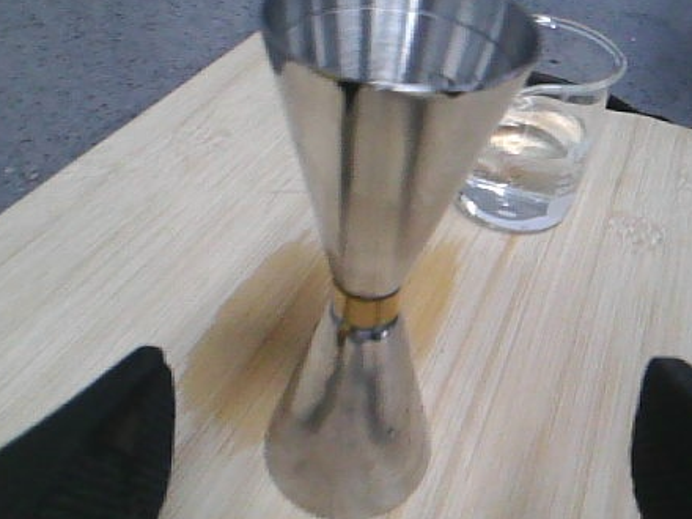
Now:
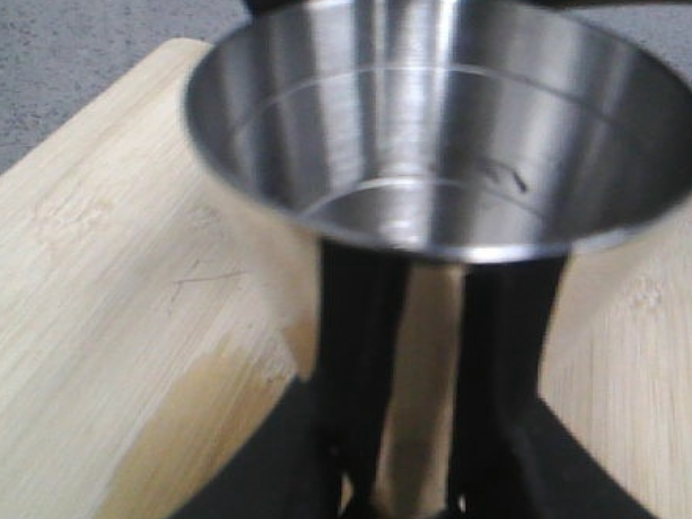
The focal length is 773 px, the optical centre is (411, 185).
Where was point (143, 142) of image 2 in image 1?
[256, 91]
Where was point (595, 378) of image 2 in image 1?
[590, 290]
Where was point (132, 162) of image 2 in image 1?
[247, 105]
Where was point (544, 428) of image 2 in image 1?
on the gripper
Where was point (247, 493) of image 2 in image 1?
on the gripper
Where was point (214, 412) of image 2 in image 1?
[292, 279]
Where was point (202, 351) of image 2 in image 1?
[287, 239]
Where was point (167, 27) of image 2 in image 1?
hidden
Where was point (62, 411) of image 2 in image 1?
[187, 266]
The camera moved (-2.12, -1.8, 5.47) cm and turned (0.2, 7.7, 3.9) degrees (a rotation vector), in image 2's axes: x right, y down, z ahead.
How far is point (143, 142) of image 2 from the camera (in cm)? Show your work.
Match in image 1: (256, 91)
Lens distortion: small
With the camera's turn undone = (256, 91) rotated by (-0.2, -7.7, -3.9) degrees = (138, 105)
Disparity in y = 105 - 142 = -37 px
Pixels from centre = 105 - 185 = -80 px
Depth = (focal length · move down - pixels from centre · move ahead) / disparity = (773 · (-1.8) - (-80) · 5.47) / (-37) = (-1391.4 - (-437.6)) / (-37) = -953.8 / (-37) = 25.8 cm
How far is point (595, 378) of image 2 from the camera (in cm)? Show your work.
Match in image 1: (590, 290)
Lens distortion: small
With the camera's turn undone = (590, 290) rotated by (-0.2, -7.7, -3.9) degrees = (490, 282)
Disparity in x = 490 - 595 = -105 px
Pixels from centre = 490 - 411 = 79 px
Depth = (focal length · move right - pixels from centre · move ahead) / disparity = (773 · (-2.12) - 79 · 5.47) / (-105) = (-1638.76 - 432.13) / (-105) = -2070.89 / (-105) = 19.7 cm
